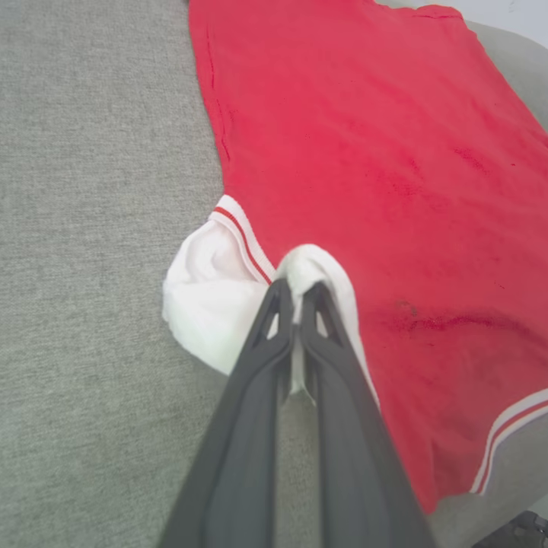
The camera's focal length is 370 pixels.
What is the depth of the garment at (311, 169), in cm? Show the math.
Real size ≈ 33.0 cm
Opposite edges: (192, 35), (533, 418)
Size in the image = √((533 − 192)² + (418 − 35)²) = 513 px
Distance = focal length × real size / size in the image = 370 × 33.0 / 513 = 23.8 cm
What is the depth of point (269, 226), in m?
0.20
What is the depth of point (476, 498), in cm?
19.7
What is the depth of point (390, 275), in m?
0.22
